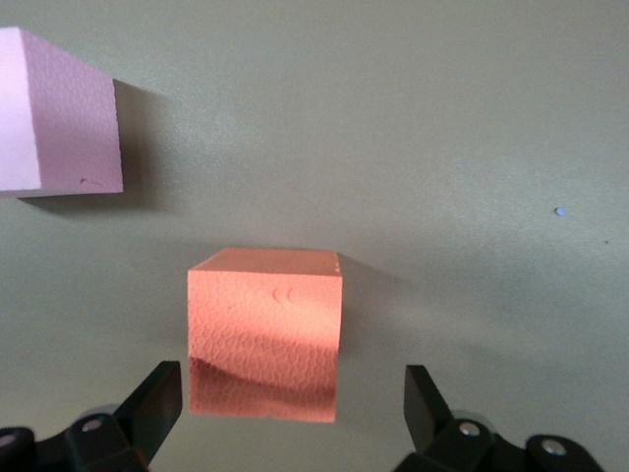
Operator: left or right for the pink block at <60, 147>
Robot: Going by the photo, left.
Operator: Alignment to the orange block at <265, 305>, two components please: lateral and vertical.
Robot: 0.9 centimetres left and 3.9 centimetres up should do it.
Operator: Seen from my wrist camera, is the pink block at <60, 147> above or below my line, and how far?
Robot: About 10.1 centimetres up.
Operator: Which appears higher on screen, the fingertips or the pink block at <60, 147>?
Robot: The pink block at <60, 147> is higher in the frame.
